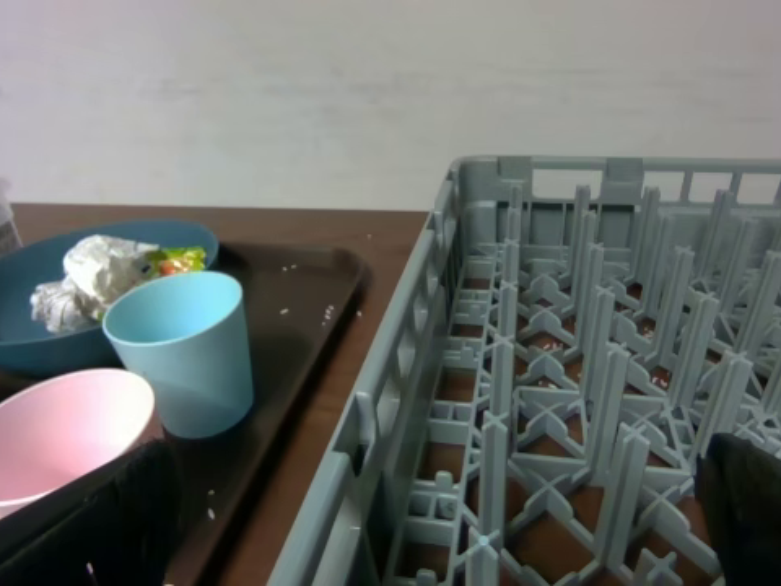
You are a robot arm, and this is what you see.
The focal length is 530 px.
How far is the cups @ (x=181, y=352) from my fingertips in m?
=> about 0.227m
Question for the scene: gripper goes 0.1m ahead in its facing direction — is the rack @ (x=648, y=406) still beyond it? Reply YES or NO.
=> YES
In which lateral direction, left or right, does the rack @ (x=648, y=406) sit relative to the gripper?
=> right
